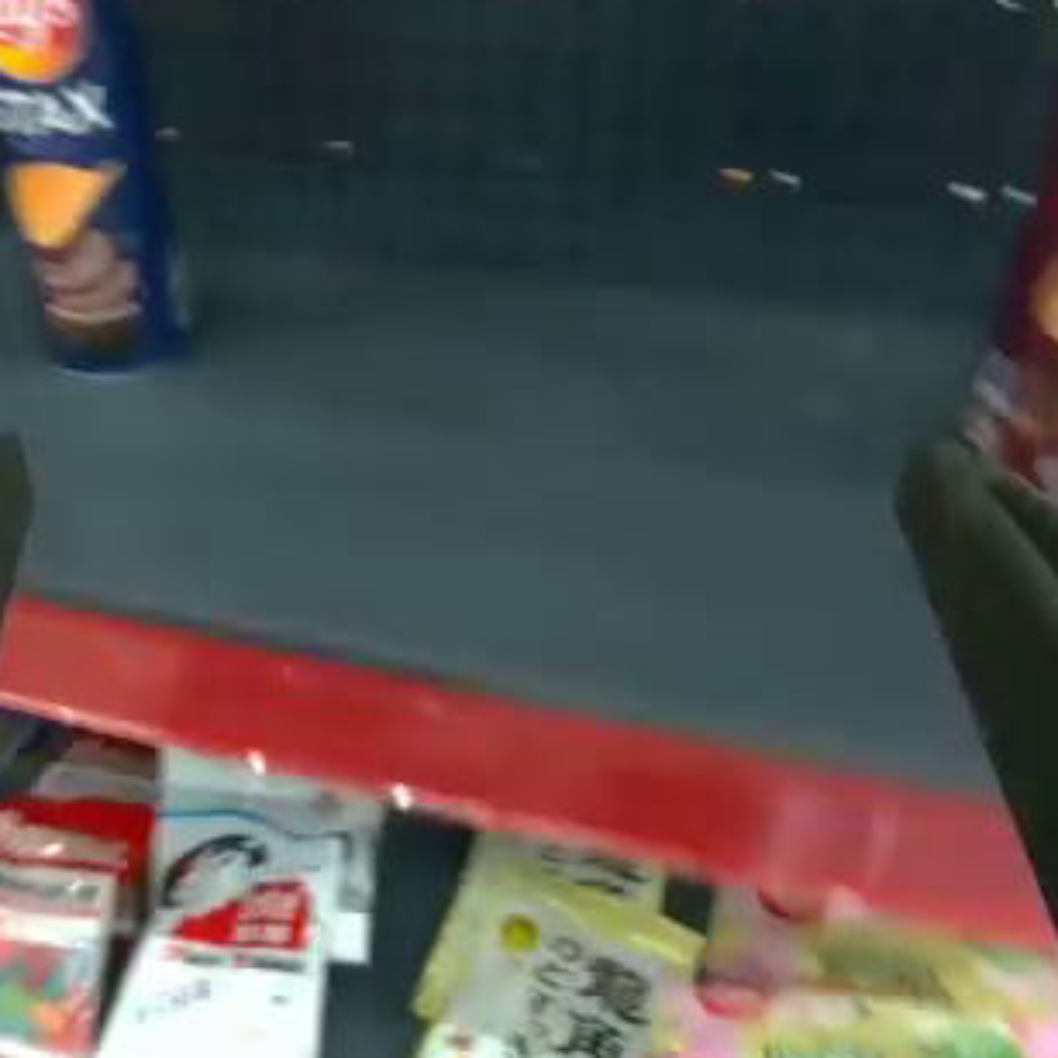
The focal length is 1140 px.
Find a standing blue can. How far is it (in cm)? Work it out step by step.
Location: (67, 132)
Edges: (1, 137), (151, 111)
Size in pixels = √((151 − 1)² + (137 − 111)²) = 152 px
Actual size ≈ 6.0 cm
Depth = focal length × actual size ÷ size in pixels = 1140 × 6.0 ÷ 152 = 45.0 cm
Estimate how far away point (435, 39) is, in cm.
55.9
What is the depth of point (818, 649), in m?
0.360
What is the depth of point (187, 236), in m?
0.651
